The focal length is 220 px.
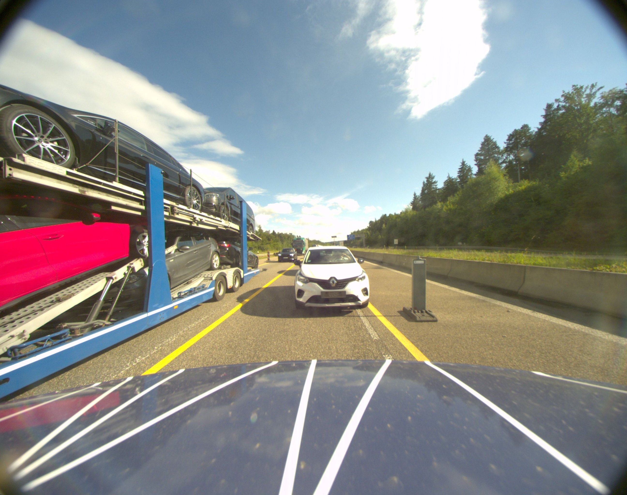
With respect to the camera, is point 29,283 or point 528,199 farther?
point 528,199

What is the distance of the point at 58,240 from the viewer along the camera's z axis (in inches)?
118

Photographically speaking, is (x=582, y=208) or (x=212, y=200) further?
(x=582, y=208)

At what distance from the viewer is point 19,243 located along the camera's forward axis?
2615 mm

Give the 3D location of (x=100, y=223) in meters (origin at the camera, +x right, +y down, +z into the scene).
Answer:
(-3.78, -0.47, 3.88)

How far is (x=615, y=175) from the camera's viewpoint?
20.9m

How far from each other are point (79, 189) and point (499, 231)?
145 feet

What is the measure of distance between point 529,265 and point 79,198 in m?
10.3

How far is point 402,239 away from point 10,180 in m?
79.2

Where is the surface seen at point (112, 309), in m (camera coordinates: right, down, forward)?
(-3.54, 1.03, 3.87)

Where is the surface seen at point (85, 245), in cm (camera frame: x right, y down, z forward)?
(-342, -7, 328)

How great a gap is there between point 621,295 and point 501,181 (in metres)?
39.7

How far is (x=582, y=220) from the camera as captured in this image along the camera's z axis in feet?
75.1

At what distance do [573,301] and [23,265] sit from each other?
380 inches

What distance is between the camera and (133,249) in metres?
4.19

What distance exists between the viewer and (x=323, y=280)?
495cm

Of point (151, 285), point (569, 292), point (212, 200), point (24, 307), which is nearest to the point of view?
point (24, 307)

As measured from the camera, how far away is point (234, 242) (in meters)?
9.75

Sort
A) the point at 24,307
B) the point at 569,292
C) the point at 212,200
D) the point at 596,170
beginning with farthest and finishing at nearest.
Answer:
the point at 596,170, the point at 212,200, the point at 569,292, the point at 24,307

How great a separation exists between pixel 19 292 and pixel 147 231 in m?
1.99

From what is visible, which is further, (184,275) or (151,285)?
(184,275)

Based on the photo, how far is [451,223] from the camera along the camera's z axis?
158 feet

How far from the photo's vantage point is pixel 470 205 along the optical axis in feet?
125
